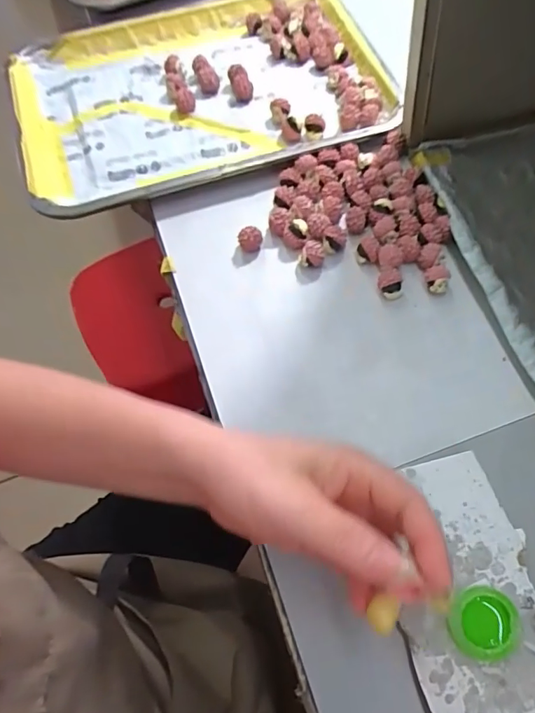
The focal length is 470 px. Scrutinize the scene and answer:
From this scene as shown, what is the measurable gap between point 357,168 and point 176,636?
0.46 metres

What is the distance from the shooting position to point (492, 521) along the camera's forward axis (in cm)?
25.9

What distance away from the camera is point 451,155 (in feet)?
1.41

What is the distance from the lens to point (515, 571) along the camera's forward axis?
0.24m

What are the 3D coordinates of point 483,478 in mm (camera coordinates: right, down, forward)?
(139, 80, 275)

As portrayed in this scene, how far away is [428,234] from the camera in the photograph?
38.4cm

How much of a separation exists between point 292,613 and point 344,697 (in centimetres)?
5.7

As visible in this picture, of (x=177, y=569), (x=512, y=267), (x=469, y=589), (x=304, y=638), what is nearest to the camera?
(x=469, y=589)

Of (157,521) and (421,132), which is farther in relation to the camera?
(157,521)

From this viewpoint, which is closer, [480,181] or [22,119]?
[480,181]

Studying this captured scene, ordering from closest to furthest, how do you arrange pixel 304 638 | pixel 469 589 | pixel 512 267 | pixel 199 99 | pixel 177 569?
pixel 469 589 < pixel 304 638 < pixel 512 267 < pixel 177 569 < pixel 199 99

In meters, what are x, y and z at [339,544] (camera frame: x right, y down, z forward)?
(0.033, 0.085, 0.198)

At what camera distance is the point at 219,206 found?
46.1 centimetres

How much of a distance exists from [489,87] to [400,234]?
0.18 metres

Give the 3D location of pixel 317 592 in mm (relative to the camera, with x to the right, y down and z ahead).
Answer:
(32, 150, 276)

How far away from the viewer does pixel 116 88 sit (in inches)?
23.51

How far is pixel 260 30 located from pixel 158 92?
13.8 cm

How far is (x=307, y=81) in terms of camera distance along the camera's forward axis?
547 mm

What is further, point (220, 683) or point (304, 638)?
point (220, 683)

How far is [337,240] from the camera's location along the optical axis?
401mm

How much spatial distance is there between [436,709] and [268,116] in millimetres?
522

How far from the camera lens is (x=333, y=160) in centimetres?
44.7

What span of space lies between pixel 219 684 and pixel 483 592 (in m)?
0.28
